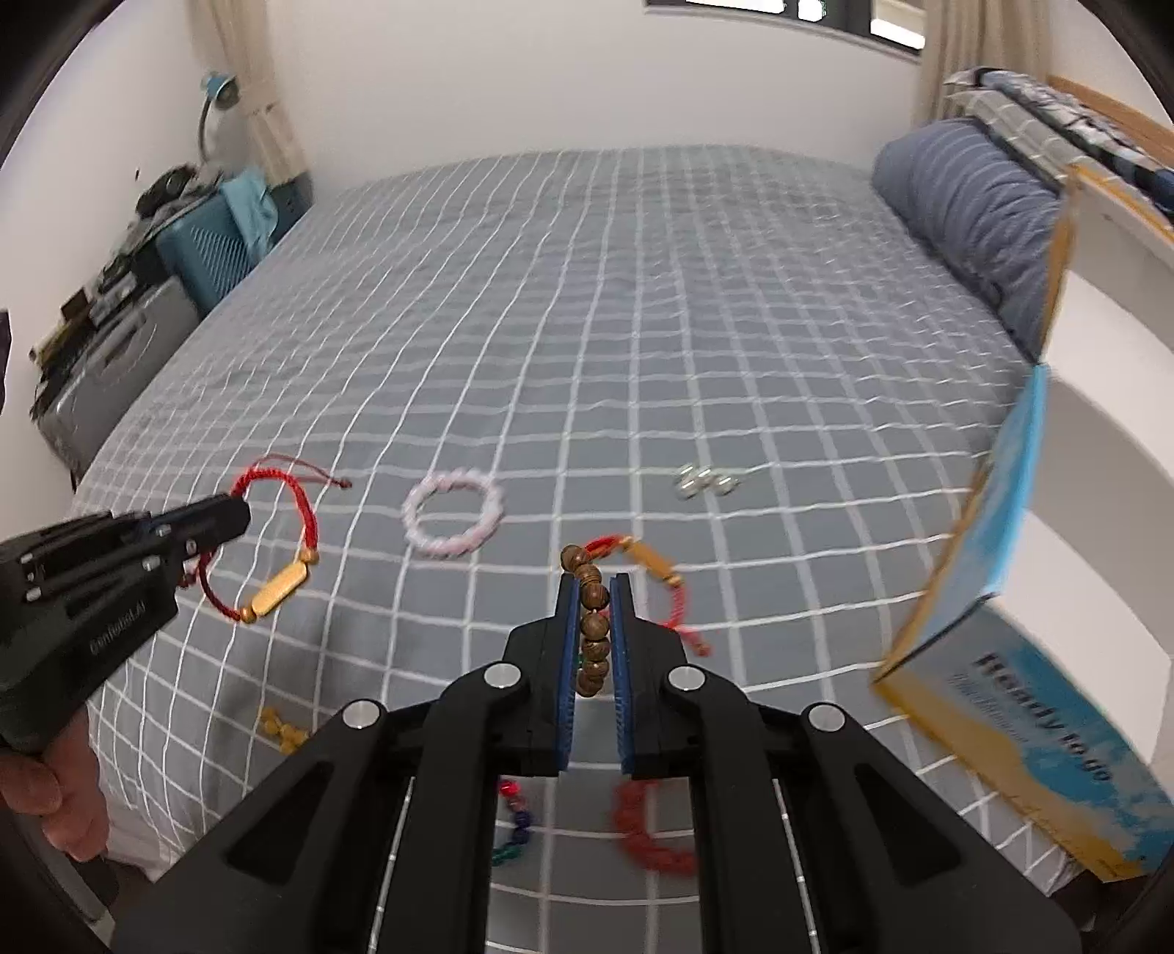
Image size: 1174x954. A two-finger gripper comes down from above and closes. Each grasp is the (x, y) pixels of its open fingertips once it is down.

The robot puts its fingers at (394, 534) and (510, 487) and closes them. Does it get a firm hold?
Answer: Yes

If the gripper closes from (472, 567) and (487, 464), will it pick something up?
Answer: Yes

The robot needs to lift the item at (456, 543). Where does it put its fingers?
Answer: [[393, 544], [508, 481]]

